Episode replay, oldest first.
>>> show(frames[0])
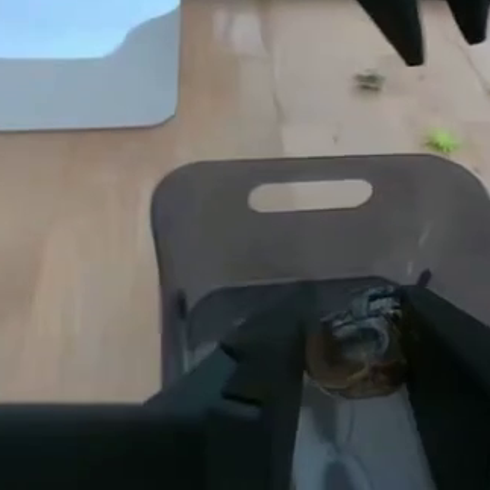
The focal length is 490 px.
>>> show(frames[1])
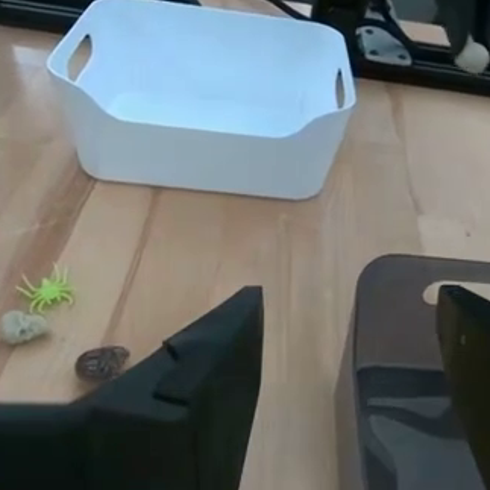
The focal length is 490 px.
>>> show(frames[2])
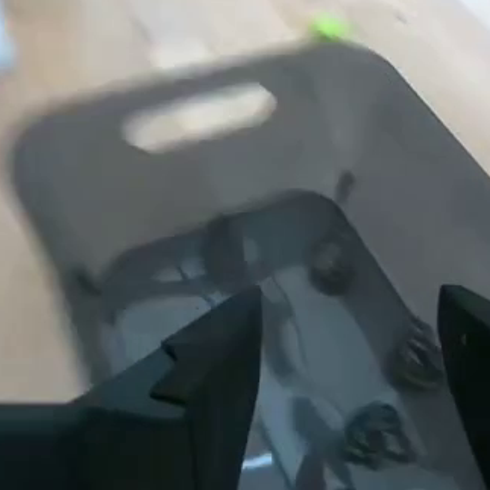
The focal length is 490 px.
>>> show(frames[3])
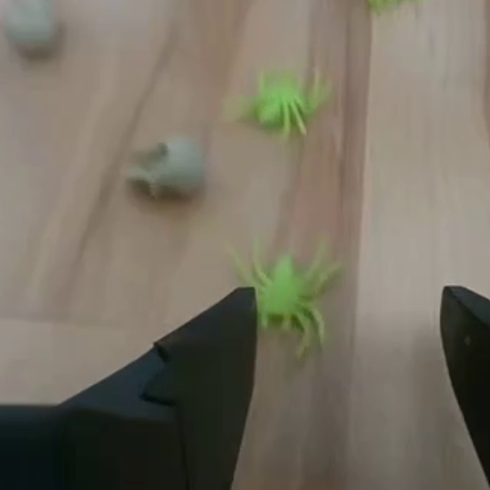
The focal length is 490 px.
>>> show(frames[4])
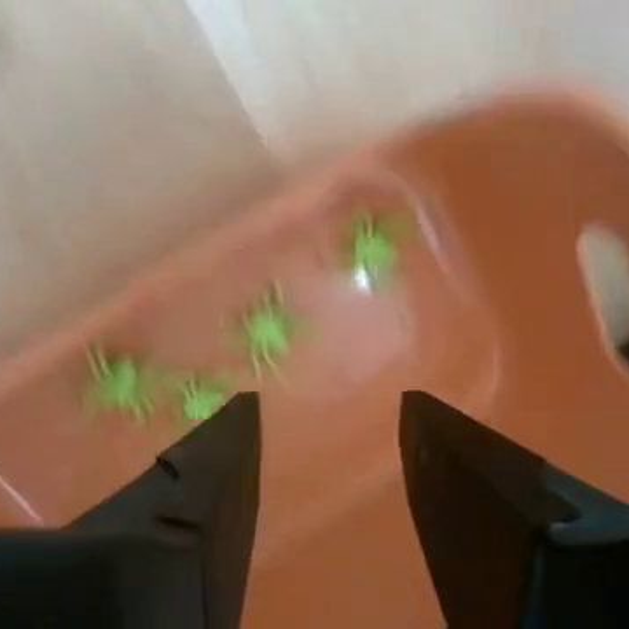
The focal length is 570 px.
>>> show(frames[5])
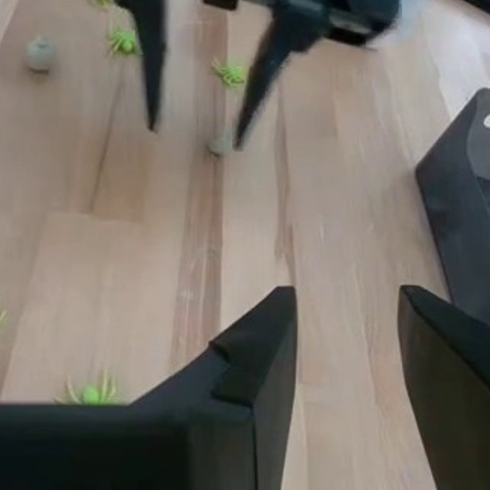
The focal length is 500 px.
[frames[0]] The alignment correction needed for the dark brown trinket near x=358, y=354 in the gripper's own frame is 0.001 metres to the right and 0.003 metres down.
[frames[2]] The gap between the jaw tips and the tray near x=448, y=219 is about 0.088 metres.
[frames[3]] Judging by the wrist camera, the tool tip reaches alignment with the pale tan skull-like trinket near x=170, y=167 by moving up.
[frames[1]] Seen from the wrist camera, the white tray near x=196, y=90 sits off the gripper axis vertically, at 0.011 metres up.
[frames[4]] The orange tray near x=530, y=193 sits 0.092 metres from the gripper's fingertips.
